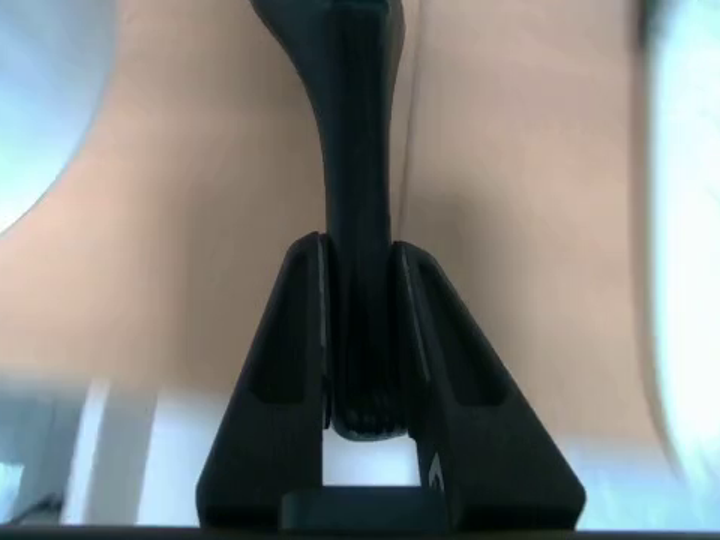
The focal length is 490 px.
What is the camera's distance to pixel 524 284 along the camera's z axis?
0.617 feet

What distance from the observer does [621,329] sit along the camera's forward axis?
187 mm

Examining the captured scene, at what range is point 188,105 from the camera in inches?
7.46

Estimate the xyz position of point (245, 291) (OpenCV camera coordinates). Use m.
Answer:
(-0.043, 0.008, 0.179)

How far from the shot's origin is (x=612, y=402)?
18.6 cm

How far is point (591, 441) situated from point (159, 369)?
0.160m

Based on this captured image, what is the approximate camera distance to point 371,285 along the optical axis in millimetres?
118

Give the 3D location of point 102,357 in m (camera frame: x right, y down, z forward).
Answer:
(-0.094, 0.032, 0.172)

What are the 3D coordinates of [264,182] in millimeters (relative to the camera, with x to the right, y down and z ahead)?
(-37, -34, 187)

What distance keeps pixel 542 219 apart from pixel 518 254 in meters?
0.017

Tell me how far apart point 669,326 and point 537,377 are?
0.051 m

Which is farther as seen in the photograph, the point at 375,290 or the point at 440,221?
the point at 440,221

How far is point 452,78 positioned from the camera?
0.204 meters

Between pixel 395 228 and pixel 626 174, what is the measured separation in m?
0.092

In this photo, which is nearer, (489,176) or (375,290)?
(375,290)

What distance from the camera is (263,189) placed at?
0.187 m

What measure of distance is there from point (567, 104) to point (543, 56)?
2.4cm

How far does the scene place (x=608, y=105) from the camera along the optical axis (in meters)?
0.203

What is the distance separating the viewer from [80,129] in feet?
0.538

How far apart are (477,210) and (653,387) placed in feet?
0.298

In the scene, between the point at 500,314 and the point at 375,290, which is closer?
the point at 375,290
